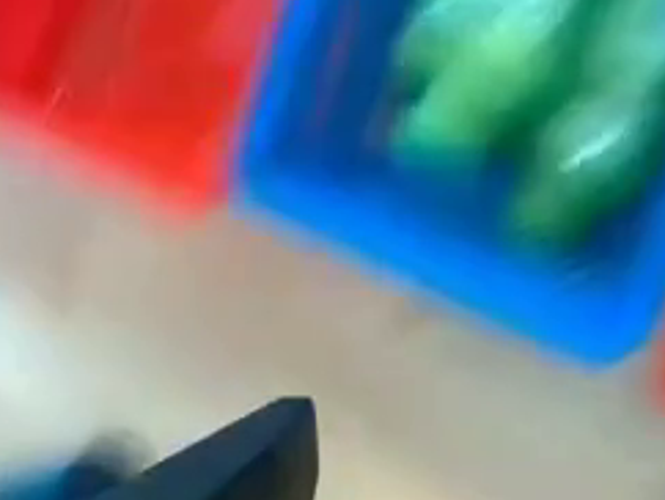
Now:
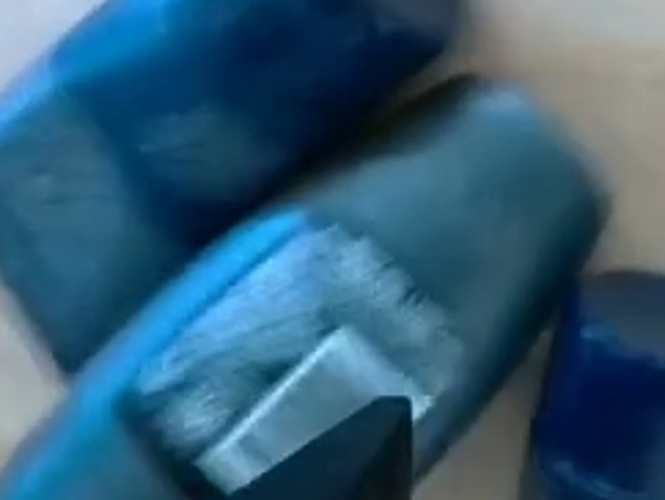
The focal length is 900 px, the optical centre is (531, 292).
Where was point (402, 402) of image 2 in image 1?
on the gripper
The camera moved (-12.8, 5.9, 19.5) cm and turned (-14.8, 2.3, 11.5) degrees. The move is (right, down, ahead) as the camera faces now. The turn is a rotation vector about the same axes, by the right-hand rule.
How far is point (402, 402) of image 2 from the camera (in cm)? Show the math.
Match in image 1: it moves with the camera, so can't triangulate
Depth by eye ≈ 10.4 cm
